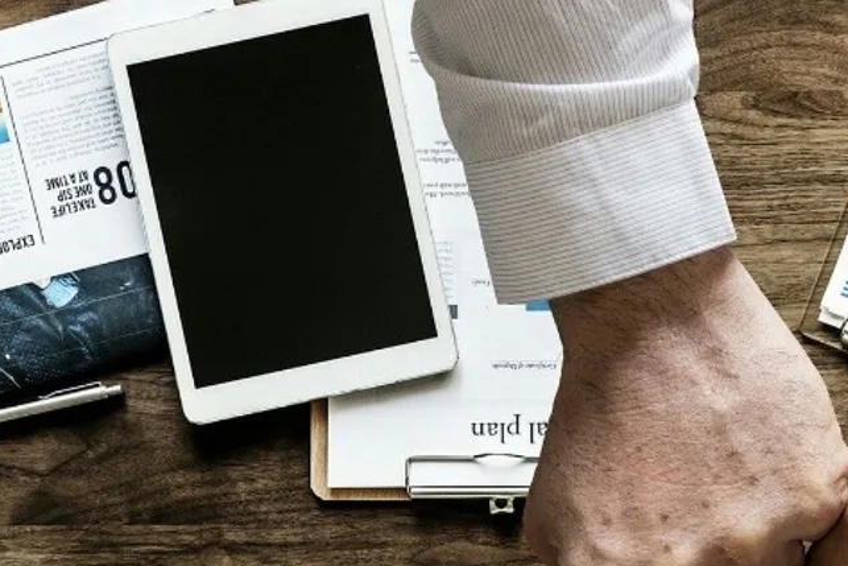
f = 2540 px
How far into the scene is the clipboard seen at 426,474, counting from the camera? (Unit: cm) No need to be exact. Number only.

131

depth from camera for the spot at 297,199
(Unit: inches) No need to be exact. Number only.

52

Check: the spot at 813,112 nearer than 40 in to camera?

no

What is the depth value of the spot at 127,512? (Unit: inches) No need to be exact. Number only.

52

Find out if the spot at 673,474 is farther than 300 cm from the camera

no

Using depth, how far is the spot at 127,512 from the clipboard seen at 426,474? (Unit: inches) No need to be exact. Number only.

6

